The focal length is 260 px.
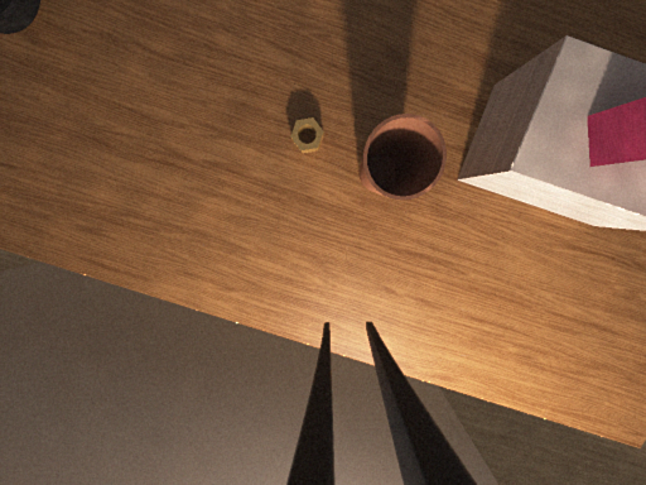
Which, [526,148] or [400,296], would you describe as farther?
[400,296]

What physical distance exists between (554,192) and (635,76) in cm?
9.9

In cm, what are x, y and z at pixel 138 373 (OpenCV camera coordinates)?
(-37.6, 26.6, 53.2)

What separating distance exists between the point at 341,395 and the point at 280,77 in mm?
684

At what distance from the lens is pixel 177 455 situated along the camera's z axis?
1.349 ft

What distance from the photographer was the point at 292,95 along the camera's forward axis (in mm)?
297

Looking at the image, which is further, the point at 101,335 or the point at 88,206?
the point at 101,335

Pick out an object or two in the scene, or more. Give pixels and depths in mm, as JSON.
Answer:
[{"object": "cup", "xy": [403, 157], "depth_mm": 274}, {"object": "nut", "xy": [304, 126], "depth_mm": 294}, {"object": "box", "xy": [552, 137], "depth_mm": 215}]

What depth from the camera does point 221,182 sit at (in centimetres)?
31.4

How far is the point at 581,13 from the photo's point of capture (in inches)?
11.06

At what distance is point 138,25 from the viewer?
28.8 cm

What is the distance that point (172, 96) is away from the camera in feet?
0.982

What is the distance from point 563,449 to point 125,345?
162.9 cm

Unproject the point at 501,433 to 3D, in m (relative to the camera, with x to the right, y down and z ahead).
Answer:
(0.726, 0.778, 1.064)

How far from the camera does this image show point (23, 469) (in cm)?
33.8

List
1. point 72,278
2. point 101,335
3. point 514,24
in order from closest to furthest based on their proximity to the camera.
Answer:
point 514,24
point 101,335
point 72,278

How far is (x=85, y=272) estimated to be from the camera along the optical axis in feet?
1.093

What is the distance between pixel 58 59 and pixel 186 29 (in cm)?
15.0
